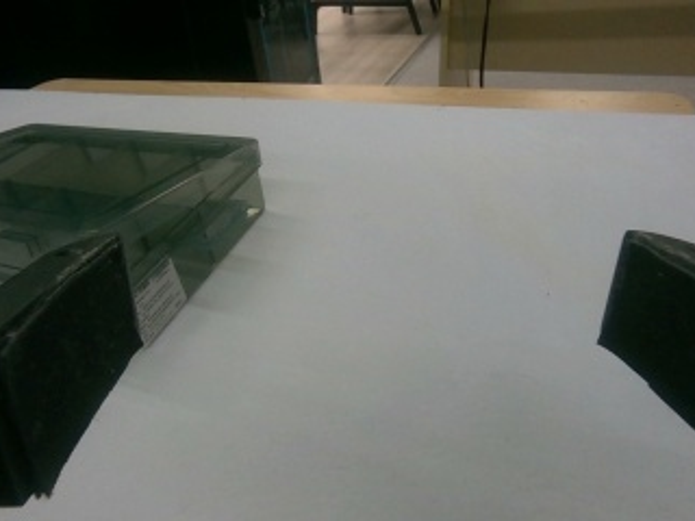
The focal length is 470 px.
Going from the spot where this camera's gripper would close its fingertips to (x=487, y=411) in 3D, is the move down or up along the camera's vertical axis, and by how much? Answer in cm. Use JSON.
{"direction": "down", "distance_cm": 5.1}

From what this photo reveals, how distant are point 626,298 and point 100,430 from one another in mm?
194

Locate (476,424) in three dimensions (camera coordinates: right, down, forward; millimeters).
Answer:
(48, 61, 177)

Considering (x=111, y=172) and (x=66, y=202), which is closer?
(x=66, y=202)

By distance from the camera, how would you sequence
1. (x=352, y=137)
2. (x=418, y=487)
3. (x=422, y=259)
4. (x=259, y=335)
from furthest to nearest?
(x=352, y=137) → (x=422, y=259) → (x=259, y=335) → (x=418, y=487)

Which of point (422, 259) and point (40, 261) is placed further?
point (422, 259)

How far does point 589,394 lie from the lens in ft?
0.60

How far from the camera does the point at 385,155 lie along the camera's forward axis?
0.35 m

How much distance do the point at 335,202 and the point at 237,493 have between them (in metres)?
0.19

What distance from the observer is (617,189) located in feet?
0.94

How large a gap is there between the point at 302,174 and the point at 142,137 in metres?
0.11

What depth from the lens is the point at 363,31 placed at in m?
3.37

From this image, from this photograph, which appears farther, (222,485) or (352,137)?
(352,137)

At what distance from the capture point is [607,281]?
229 millimetres

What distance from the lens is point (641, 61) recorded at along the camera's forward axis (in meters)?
1.36

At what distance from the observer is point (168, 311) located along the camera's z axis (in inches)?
9.05

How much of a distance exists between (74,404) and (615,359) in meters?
0.20

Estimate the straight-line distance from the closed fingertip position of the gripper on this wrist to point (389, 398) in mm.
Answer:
92

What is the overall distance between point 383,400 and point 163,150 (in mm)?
225

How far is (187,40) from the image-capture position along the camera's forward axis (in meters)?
1.38

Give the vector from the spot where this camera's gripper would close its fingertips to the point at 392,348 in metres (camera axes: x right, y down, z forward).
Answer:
(0.014, 0.032, 0.097)

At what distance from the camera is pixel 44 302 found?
64 mm

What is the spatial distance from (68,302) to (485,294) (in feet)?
0.64

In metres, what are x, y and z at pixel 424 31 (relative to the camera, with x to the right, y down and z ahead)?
(0.521, -1.552, 3.200)

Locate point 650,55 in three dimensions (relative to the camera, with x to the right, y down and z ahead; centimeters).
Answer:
(85.4, -57.9, 134.3)

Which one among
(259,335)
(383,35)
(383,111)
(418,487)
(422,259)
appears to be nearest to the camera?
(418,487)

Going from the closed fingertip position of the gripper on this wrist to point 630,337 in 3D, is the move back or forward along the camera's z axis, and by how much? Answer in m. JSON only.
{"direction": "back", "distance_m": 0.028}
